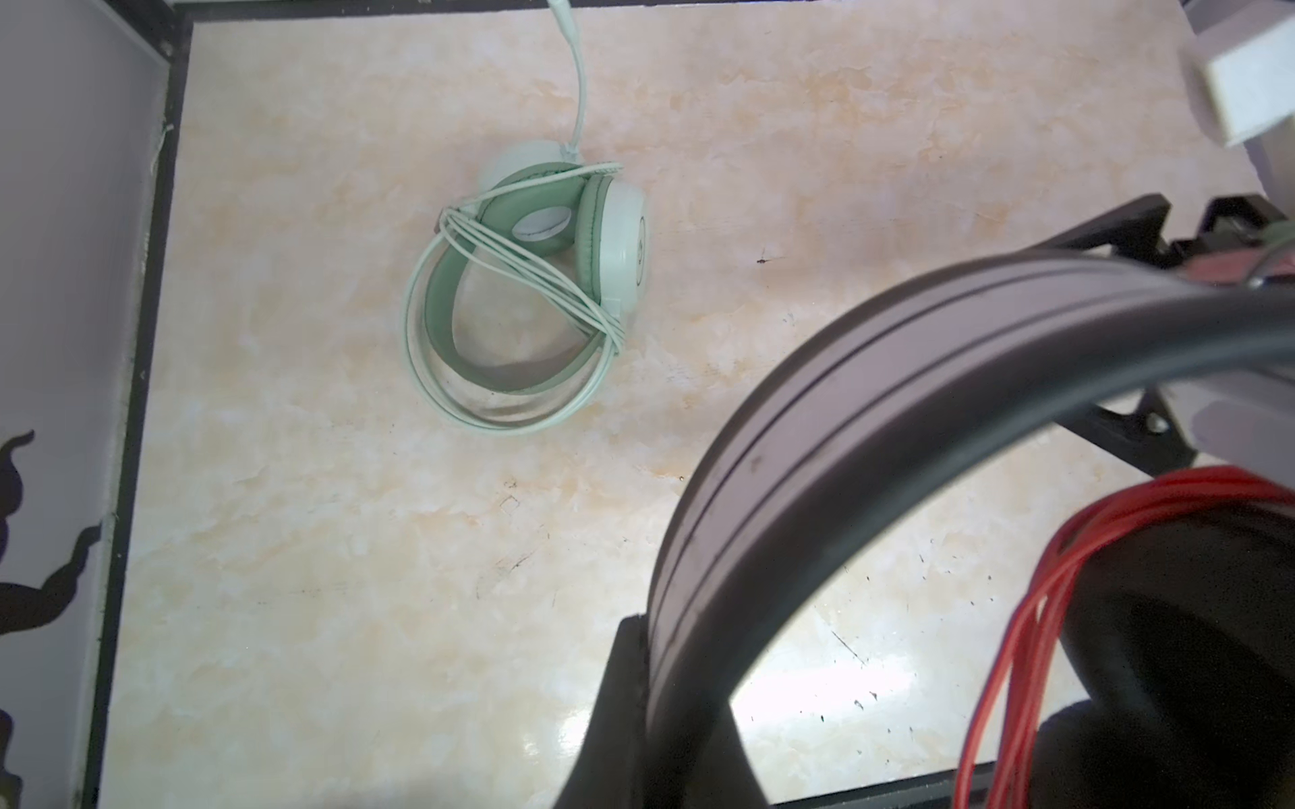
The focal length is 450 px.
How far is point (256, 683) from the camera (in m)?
0.333
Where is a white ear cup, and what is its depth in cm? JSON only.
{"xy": [622, 234], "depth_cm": 32.6}
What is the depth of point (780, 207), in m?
0.447
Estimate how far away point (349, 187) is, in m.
0.421
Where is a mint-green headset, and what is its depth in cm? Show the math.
Position in the image: (546, 206)
Edges: (479, 193), (644, 277)
Span in the image = √((644 − 479)² + (277 − 193)²) = 185 px
Real span ≈ 13.2 cm
Distance = focal length × real span ÷ span in the image = 450 × 13.2 ÷ 185 = 32.1 cm
